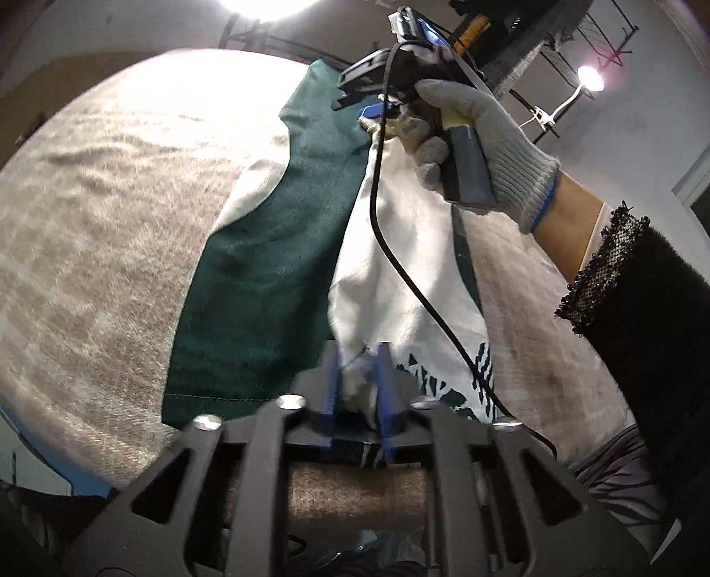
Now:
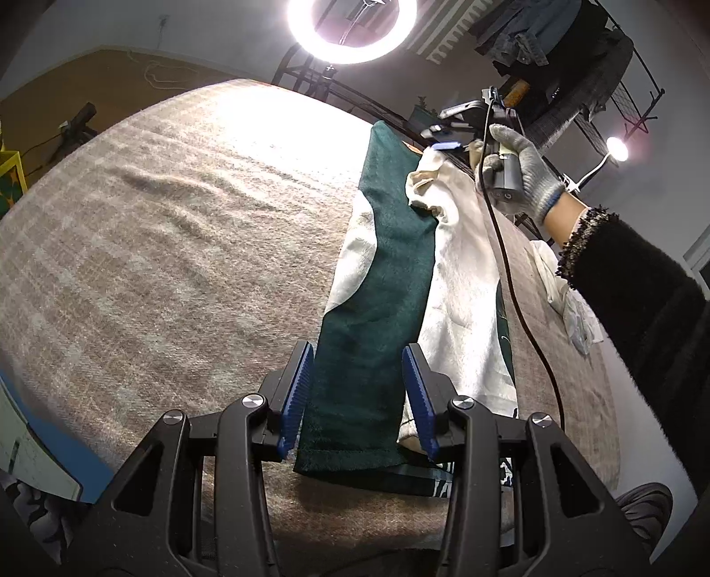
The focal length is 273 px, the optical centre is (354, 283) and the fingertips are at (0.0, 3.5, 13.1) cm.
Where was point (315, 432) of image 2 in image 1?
[182, 374]
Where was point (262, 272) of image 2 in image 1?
[153, 208]
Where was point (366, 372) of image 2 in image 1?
[257, 299]
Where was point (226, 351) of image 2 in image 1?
[109, 292]
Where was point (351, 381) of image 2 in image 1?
[233, 310]
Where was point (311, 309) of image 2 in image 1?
[200, 236]
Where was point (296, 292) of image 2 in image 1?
[185, 221]
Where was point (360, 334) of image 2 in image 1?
[254, 256]
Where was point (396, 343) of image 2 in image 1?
[300, 262]
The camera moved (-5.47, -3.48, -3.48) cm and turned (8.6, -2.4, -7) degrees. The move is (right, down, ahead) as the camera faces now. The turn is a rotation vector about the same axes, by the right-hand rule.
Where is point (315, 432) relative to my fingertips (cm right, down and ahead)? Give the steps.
Match in image 1: (182, 374)
Lens distortion: too large to triangulate
Depth ≈ 13.4 cm
Right of the camera ≈ -2.2 cm
Down from the camera ≈ 8.2 cm
Offset = (right, down, depth) - fingertips = (-2.2, 8.2, 13.4) - (0.0, 3.5, 13.1) = (-2.2, 4.7, 0.3) cm
Between the fingers? no
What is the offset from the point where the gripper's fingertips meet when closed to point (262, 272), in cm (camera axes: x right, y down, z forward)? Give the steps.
Match in image 1: (153, 208)
Lens distortion: too large to triangulate
Depth ≈ 18.6 cm
Right of the camera ≈ -6.6 cm
Down from the camera ≈ -0.8 cm
Offset = (right, down, depth) - fingertips = (-6.6, -0.8, 18.6) - (0.0, 3.5, 13.1) = (-6.6, -4.3, 5.5) cm
Between the fingers? no
